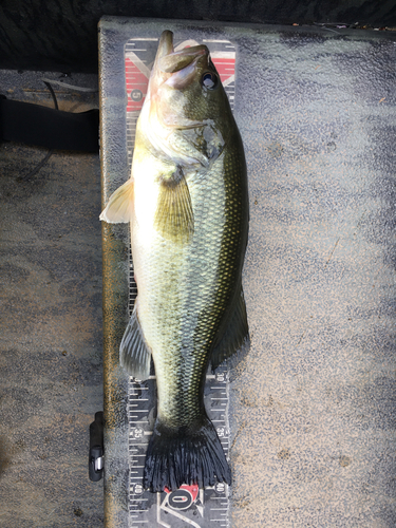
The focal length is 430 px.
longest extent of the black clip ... 6.5 centimetres
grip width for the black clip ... 1.3 centimetres
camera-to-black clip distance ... 39.8 centimetres
